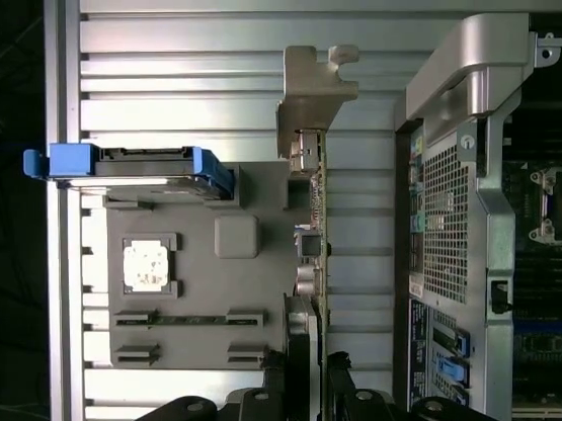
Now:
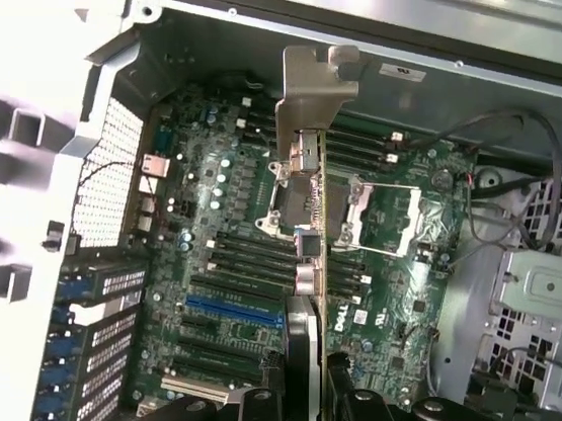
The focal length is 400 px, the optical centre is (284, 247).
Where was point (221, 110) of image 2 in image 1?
hidden
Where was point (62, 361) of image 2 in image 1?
hidden
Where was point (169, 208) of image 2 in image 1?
hidden
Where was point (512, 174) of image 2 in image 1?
out of view
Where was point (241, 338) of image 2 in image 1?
[536, 350]
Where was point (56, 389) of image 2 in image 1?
out of view
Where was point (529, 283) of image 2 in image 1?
out of view
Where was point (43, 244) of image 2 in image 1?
[490, 307]
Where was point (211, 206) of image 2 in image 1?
hidden
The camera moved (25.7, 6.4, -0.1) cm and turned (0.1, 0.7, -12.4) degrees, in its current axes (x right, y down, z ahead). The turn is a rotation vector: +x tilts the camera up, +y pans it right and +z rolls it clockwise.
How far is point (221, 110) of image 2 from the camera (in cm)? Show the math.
In image 1: hidden, so can't triangulate
Depth ≈ 38.5 cm
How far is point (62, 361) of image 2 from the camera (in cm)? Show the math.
In image 1: hidden, so can't triangulate
Depth ≈ 28.1 cm
